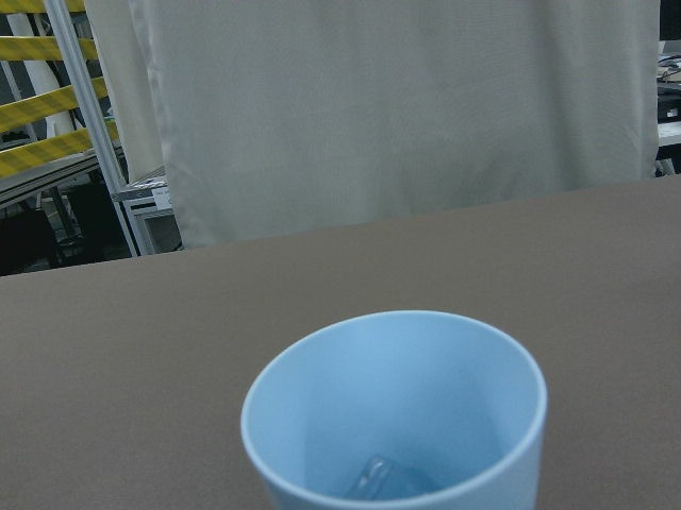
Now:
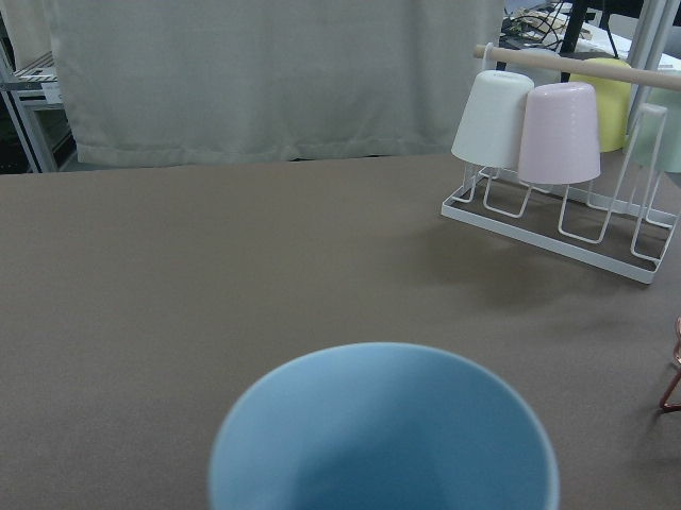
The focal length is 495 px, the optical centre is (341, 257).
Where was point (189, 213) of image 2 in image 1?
[331, 278]
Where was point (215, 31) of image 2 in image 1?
[326, 112]
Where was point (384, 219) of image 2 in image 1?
[650, 255]
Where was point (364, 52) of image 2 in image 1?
[493, 112]
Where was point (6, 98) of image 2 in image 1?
[118, 208]
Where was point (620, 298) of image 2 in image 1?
out of view
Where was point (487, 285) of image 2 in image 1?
out of view
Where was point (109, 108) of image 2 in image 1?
[218, 208]
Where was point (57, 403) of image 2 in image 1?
out of view
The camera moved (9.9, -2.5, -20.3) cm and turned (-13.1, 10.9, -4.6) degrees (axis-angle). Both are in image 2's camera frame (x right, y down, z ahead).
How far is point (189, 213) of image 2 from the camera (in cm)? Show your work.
Same point in image 1: (331, 278)
Lens distortion: small
With the camera's turn undone = (331, 278) rotated by (13.1, -10.9, 4.6) degrees = (237, 158)
Shift in y = 158 - 213 = -55 px
Pixels from centre = 158 - 257 = -99 px
Depth = (focal length * move down - pixels from centre * move ahead) / shift = (495 * (-2.5) - (-99) * (-20.3)) / (-55) = (-1237.5 - 2009.7) / (-55) = -3247.2 / (-55) = 59.0 cm
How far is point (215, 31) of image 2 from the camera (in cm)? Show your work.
Same point in image 1: (326, 112)
Lens distortion: small
With the camera's turn undone = (326, 112) rotated by (13.1, -10.9, 4.6) degrees = (241, -33)
Shift in y = -33 - 31 = -64 px
Pixels from centre = -33 - 257 = -290 px
Depth = (focal length * move down - pixels from centre * move ahead) / shift = (495 * (-2.5) - (-290) * (-20.3)) / (-64) = (-1237.5 - 5887) / (-64) = -7124.5 / (-64) = 111.3 cm
